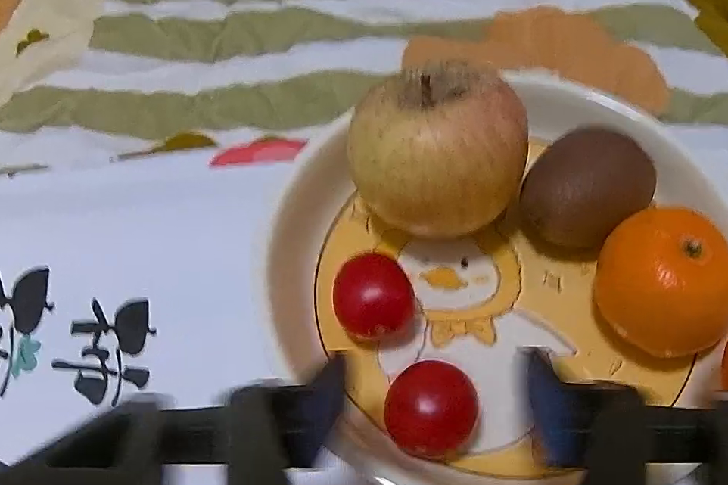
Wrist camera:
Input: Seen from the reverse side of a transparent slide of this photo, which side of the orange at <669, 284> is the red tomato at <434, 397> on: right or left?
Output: right
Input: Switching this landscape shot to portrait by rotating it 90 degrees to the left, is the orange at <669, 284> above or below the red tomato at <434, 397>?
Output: above
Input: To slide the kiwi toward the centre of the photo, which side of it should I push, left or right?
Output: right
